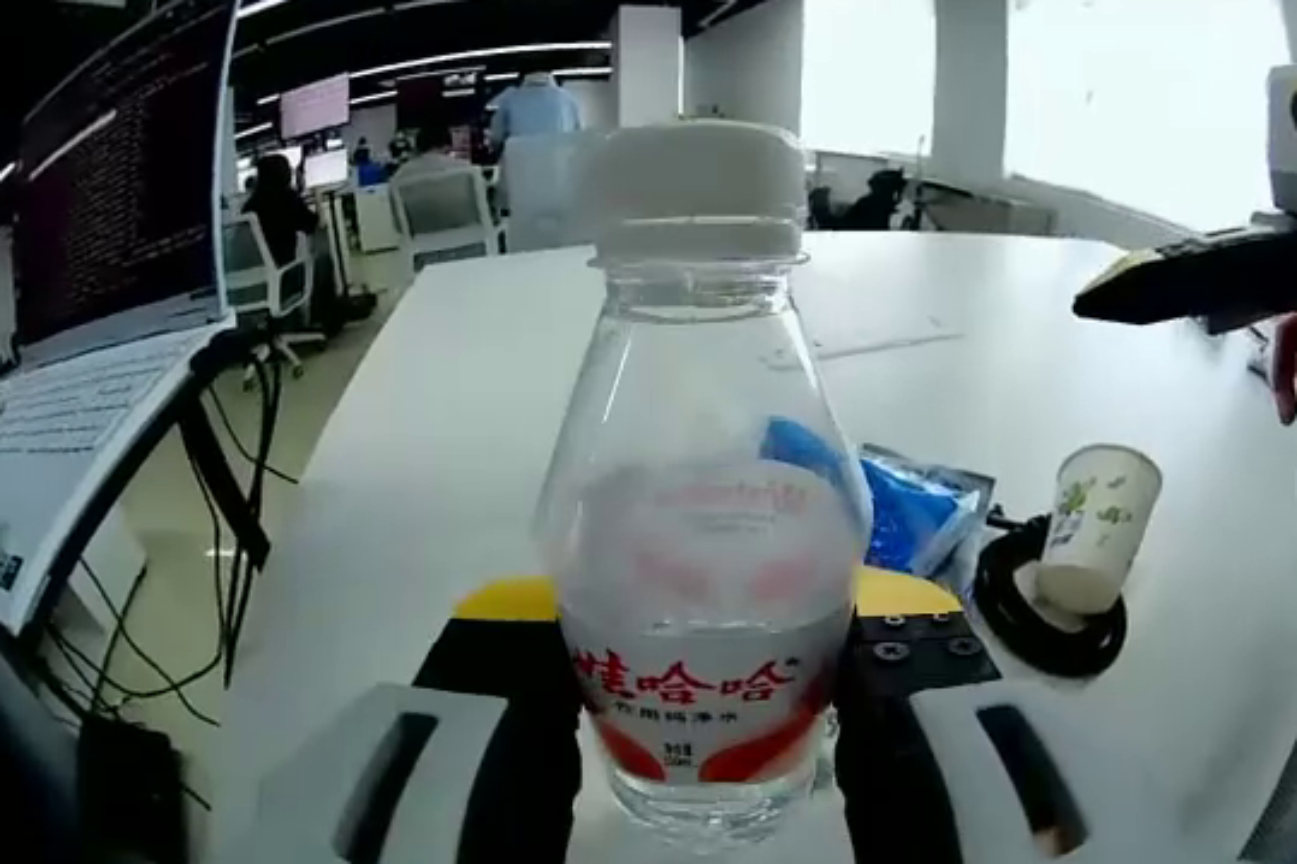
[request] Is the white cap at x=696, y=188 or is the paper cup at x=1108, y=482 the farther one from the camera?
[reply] The paper cup is deeper.
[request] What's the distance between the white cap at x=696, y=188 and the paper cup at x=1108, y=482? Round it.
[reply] 28 cm
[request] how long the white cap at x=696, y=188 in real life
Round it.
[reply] Estimated 3 cm.
